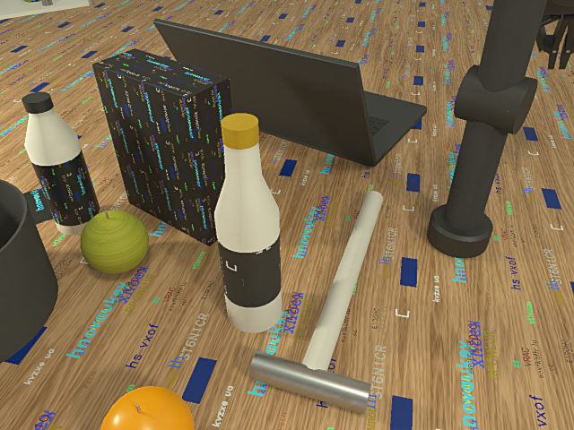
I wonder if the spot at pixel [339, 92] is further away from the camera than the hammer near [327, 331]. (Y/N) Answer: Y.
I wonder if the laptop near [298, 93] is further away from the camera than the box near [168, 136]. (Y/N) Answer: Y.
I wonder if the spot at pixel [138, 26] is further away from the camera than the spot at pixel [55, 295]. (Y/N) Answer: Y.
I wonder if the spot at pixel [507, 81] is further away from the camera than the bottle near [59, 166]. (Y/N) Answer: N.
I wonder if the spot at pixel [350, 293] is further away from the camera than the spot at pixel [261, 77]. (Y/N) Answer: N.
